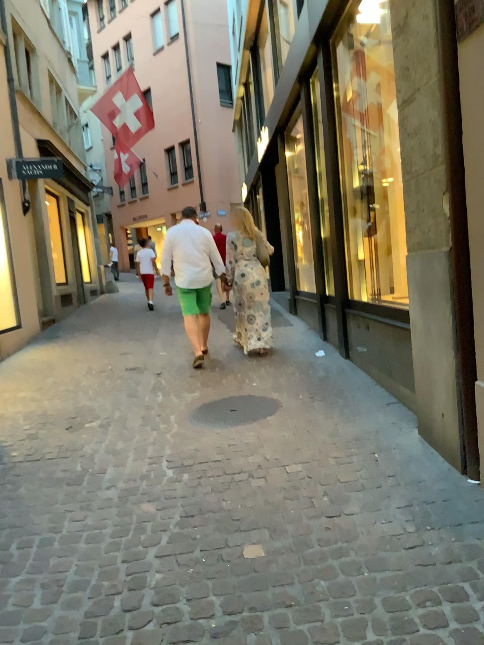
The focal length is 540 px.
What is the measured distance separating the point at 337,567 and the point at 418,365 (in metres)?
1.25

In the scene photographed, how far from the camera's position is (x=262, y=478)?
294 cm

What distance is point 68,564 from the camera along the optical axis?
234cm

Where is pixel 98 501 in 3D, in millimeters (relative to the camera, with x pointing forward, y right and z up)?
(2869, -758, -990)

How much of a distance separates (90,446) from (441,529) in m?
2.33

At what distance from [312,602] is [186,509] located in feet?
3.07

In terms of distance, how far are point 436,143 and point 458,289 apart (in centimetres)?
73

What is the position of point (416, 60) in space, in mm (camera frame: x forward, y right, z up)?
(2805, 910, 1327)

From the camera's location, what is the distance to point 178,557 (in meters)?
2.30

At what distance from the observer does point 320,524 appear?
7.90ft

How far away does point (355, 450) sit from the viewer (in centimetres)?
314

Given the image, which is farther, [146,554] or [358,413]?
[358,413]

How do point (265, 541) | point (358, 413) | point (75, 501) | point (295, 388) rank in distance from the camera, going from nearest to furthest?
1. point (265, 541)
2. point (75, 501)
3. point (358, 413)
4. point (295, 388)

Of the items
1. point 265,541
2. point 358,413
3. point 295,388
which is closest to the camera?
point 265,541

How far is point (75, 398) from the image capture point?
4852 mm

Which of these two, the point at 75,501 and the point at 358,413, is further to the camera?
the point at 358,413

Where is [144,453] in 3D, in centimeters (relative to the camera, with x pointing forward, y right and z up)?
(348, -63, -89)

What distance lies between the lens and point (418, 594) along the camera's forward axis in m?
1.90

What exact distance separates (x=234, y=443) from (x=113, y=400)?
1623mm

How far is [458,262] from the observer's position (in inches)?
101

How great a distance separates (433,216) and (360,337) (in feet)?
7.80

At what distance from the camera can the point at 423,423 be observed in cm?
310
